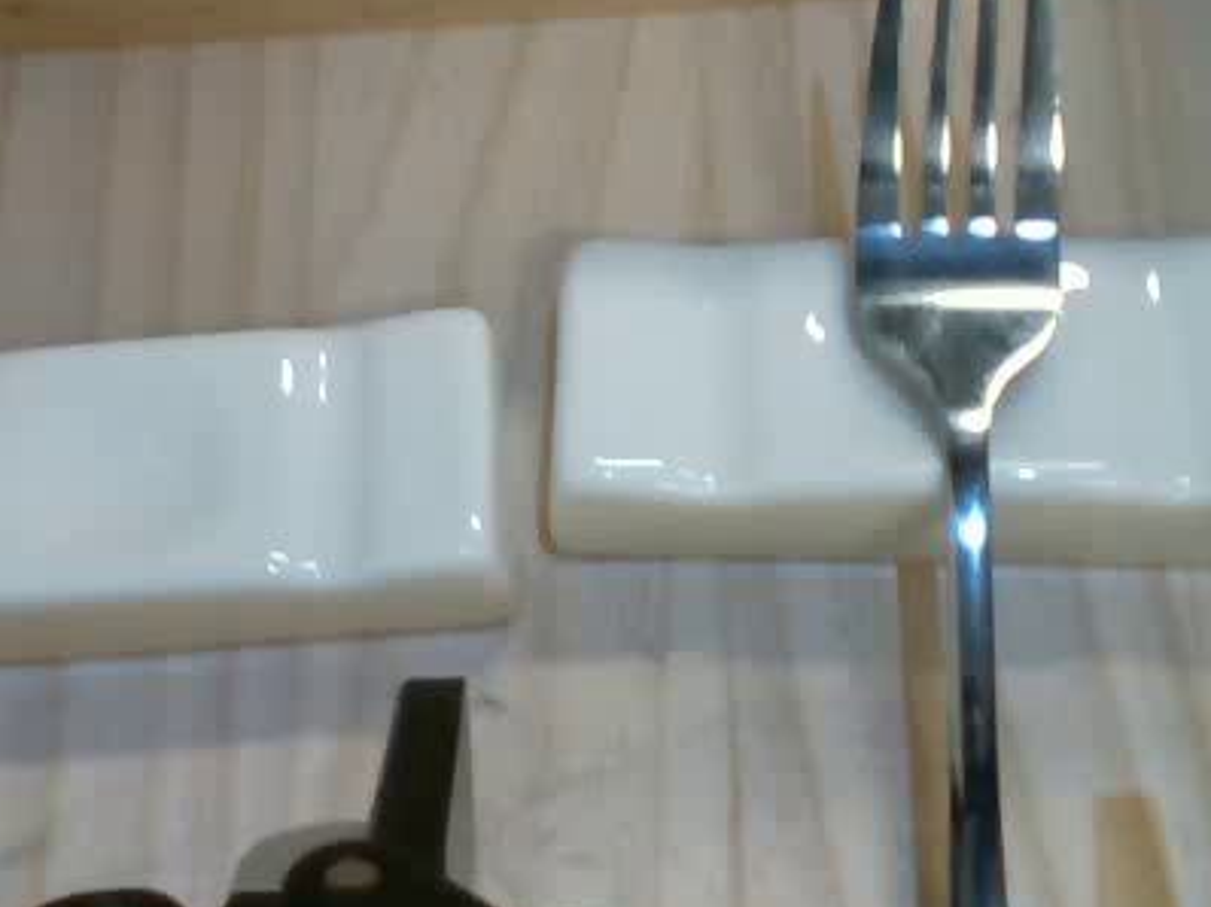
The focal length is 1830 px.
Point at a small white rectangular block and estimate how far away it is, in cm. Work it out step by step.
Pixel: (244, 485)
Edges: (108, 346), (132, 652)
Span in the image = √((132 − 108)² + (652 − 346)²) = 307 px
Physical span ≈ 4.4 cm
Distance = focal length × physical span / span in the image = 1830 × 4.4 / 307 = 26.2 cm
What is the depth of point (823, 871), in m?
0.243
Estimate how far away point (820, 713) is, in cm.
25.1
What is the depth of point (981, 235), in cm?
24.5
